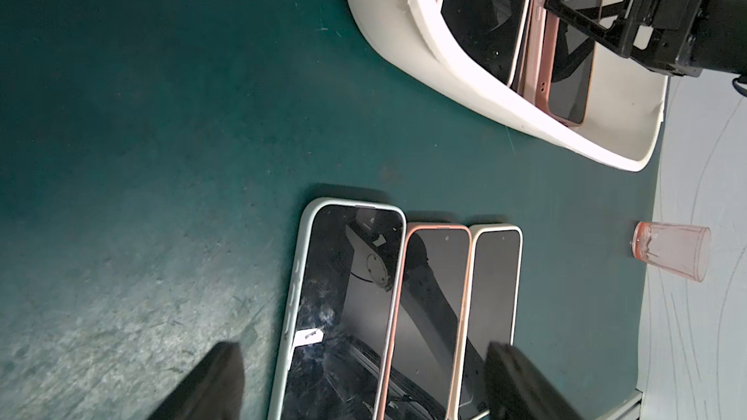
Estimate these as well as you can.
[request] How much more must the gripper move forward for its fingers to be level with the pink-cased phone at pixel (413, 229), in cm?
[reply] Roughly 13.9 centimeters ahead of the tips.
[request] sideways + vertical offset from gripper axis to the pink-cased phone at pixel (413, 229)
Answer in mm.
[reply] It's 32 millimeters right and 65 millimeters down in the gripper's frame.
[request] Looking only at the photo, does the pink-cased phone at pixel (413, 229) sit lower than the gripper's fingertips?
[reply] No.
